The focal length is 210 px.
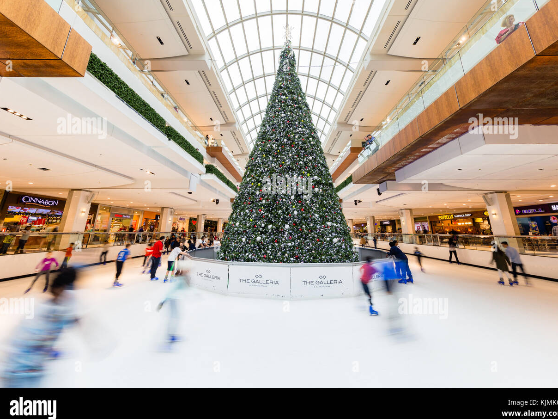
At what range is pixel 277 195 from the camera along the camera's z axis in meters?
6.20

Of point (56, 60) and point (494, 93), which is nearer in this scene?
point (56, 60)

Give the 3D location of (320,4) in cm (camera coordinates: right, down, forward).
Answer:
(289, -1404, 1440)

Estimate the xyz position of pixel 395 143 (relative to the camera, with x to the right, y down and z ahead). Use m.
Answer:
(4.36, -2.45, 7.71)

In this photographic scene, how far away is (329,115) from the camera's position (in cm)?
2495

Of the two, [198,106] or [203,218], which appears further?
[203,218]

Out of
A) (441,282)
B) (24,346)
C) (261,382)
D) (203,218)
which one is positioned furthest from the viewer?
(203,218)

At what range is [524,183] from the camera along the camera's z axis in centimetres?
984

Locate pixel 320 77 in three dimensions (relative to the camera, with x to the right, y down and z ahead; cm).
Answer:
(417, -1313, 2084)

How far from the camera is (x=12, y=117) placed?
5035 mm

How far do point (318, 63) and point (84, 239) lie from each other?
71.0ft

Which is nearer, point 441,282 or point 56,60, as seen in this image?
point 56,60

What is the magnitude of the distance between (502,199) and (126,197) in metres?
25.5

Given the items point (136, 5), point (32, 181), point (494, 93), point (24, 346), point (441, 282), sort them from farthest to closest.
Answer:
1. point (32, 181)
2. point (136, 5)
3. point (441, 282)
4. point (494, 93)
5. point (24, 346)

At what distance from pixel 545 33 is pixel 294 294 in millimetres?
6618

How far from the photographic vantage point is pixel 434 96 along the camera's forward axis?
6.01m

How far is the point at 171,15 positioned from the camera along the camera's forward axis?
10194 millimetres

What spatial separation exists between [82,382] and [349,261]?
5.60m

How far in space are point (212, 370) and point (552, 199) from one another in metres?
28.5

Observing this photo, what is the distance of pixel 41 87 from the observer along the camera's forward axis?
4397 millimetres

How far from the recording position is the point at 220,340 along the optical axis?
130 inches

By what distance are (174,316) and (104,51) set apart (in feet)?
25.7

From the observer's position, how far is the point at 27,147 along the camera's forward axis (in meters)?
6.66
